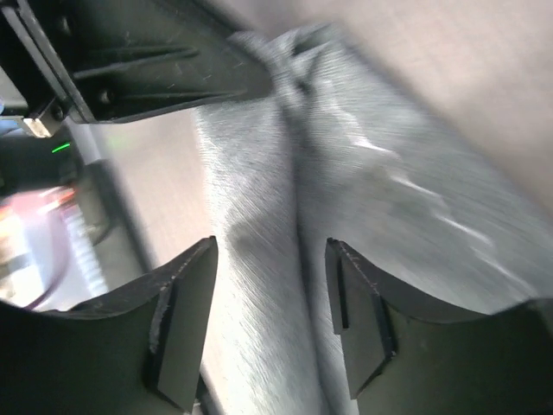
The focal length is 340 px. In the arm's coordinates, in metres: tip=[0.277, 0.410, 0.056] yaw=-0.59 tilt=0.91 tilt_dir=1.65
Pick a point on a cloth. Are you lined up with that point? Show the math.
Cloth: at (369, 172)
Spot straight below the gripper: (315, 230)
Offset right in the picture: about 0.027 m
Offset up in the picture: about 0.033 m
Picture right, in the arm's axes = (cos(yaw), sin(yaw)) = (cos(-0.59), sin(-0.59)) = (0.831, -0.556)
Picture up, in the arm's axes = (-sin(yaw), cos(yaw)) = (0.556, 0.831)
Move = offset right * picture right + offset up * picture up = 0.027 * (0.831, -0.556) + 0.033 * (0.556, 0.831) = (0.041, 0.012) m
New position = tip + move = (0.277, 0.410) + (0.041, 0.012) = (0.318, 0.422) m
Length of the move = sqrt(0.041^2 + 0.012^2) = 0.043 m
Lined up (within 0.02 m)? 0.043 >= 0.02, so no
